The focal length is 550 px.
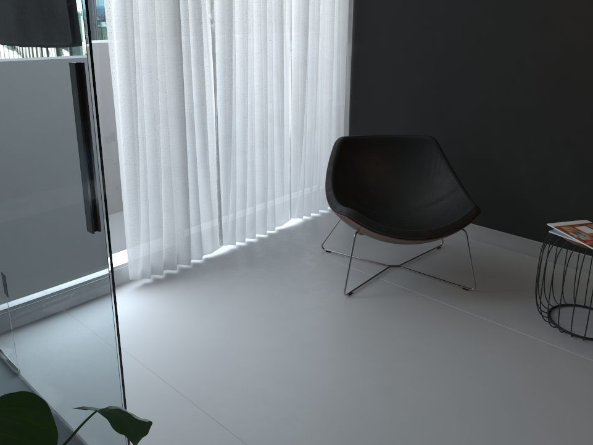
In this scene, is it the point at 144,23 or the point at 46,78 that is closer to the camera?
the point at 46,78

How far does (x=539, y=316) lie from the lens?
2.65 meters

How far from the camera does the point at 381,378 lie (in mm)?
2223

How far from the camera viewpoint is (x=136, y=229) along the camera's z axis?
2802 mm

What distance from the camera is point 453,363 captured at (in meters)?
2.32

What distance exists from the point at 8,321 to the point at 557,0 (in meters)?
2.88

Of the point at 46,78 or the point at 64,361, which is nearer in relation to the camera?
the point at 46,78

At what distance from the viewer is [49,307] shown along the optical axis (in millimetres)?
1349

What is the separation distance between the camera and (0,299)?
4.12ft

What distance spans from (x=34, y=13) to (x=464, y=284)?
2456 mm

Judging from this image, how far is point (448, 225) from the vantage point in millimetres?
2673

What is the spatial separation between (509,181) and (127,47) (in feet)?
7.44

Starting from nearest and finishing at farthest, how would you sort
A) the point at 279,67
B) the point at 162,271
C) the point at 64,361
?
the point at 64,361 → the point at 162,271 → the point at 279,67

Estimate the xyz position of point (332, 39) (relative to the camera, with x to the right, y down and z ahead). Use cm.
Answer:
(24, -120, 350)

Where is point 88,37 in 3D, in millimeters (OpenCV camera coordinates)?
(-485, -430, 1232)

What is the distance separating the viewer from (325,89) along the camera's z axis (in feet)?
11.9

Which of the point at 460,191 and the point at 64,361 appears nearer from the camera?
the point at 64,361

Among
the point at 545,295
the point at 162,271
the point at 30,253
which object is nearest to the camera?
the point at 30,253

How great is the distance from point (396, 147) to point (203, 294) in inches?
55.2

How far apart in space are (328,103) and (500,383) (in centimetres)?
213

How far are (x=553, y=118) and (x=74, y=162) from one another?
8.54 feet

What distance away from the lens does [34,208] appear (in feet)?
4.11

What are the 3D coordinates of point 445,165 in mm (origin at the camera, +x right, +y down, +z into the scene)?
(860, -331, 3125)
